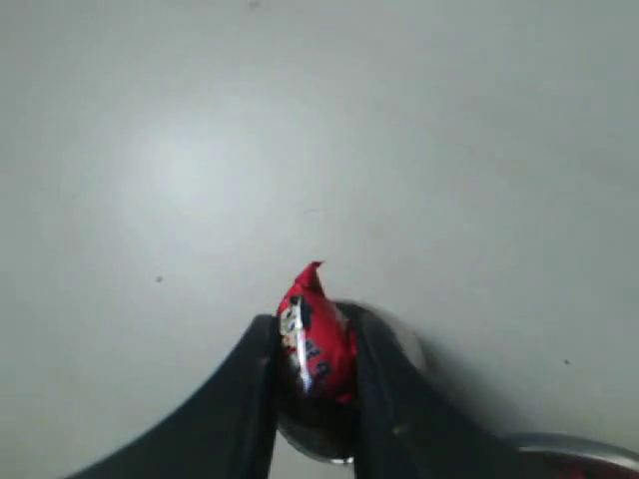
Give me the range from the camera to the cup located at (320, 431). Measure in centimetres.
approximately 9.9 centimetres

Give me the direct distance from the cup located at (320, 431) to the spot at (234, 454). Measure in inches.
approximately 1.5 inches

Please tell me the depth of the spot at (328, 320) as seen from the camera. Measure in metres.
approximately 0.104 metres

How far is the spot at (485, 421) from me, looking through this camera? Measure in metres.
approximately 0.261 metres

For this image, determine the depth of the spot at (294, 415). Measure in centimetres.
approximately 9.9 centimetres

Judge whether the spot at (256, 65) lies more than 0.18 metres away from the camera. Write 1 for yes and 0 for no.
1

